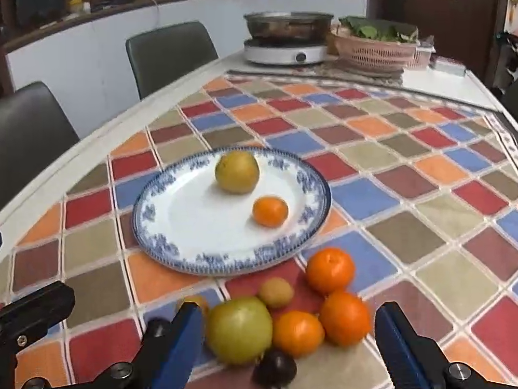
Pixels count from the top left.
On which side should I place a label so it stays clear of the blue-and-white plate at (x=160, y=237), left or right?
right
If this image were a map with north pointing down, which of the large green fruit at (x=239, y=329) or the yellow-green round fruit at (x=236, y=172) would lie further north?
the large green fruit
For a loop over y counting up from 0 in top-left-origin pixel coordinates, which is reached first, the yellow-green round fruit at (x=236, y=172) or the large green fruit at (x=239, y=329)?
the yellow-green round fruit
